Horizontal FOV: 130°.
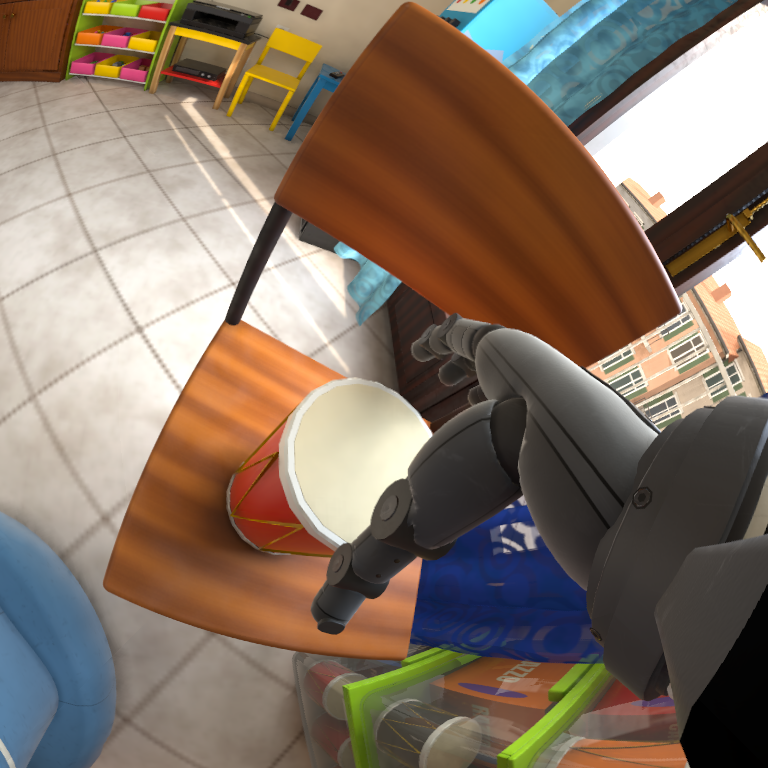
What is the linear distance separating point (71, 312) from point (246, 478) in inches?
32.50

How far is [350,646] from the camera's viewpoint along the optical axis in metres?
0.293

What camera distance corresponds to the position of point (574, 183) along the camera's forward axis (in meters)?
0.183

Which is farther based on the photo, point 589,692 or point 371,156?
point 589,692

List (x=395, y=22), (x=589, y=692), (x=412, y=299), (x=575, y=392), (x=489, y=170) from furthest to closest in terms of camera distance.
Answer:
(x=412, y=299)
(x=589, y=692)
(x=489, y=170)
(x=395, y=22)
(x=575, y=392)

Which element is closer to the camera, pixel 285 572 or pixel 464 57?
pixel 464 57

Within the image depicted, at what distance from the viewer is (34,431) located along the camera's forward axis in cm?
45.3

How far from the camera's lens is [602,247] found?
0.215 metres

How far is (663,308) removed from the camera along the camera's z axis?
0.783 feet

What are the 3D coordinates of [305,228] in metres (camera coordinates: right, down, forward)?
(-0.291, -0.577, 1.142)

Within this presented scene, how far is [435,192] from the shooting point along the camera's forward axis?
0.215 metres

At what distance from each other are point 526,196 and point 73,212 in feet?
4.144

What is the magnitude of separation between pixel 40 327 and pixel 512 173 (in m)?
1.007

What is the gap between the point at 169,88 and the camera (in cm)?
114.6

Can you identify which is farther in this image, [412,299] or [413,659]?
[412,299]

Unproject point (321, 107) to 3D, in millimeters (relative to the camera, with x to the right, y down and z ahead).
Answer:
(-403, -1782, 1645)

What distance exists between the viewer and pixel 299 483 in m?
0.161

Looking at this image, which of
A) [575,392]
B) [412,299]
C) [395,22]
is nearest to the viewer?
[575,392]

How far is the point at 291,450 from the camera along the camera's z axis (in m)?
0.166

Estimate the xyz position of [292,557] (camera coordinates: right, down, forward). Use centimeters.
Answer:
(-9.5, 18.0, 31.1)

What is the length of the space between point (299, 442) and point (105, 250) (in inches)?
40.75

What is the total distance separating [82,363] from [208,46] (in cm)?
203.0

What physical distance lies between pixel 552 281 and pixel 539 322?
0.048 meters
